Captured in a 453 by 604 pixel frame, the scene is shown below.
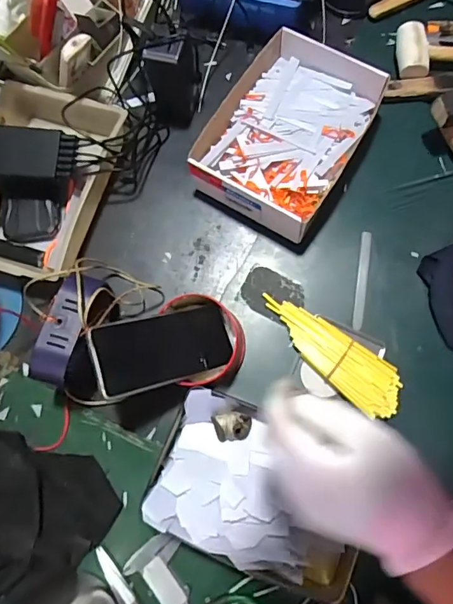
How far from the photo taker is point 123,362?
56.1 centimetres

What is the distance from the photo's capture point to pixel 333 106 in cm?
62.0

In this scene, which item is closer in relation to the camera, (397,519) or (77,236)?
(397,519)

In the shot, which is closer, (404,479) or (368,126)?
(404,479)

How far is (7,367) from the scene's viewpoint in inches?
24.24

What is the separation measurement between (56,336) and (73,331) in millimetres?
17

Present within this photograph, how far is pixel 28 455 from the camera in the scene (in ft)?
1.880

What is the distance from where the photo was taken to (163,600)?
0.541 meters

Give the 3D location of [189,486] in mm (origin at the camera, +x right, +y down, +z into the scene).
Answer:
(-38, 192, 527)

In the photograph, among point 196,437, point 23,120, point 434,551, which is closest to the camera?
point 434,551

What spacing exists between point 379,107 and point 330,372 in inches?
15.22

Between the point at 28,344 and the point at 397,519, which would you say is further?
the point at 28,344

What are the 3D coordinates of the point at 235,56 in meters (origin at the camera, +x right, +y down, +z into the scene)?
(0.014, -0.381, 0.683)

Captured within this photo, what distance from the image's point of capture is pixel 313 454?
316 millimetres

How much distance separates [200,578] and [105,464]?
0.160m

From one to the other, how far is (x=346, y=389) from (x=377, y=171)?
12.13 inches

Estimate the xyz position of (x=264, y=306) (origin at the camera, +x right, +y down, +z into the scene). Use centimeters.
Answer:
(5.1, 0.3, 60.6)

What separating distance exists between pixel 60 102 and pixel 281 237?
0.358 meters

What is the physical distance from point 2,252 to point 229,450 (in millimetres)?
388

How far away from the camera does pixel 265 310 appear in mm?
605

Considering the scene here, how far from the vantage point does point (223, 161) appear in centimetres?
60.1

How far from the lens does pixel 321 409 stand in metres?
0.333

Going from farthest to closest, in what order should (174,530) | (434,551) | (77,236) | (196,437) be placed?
(77,236) → (196,437) → (174,530) → (434,551)
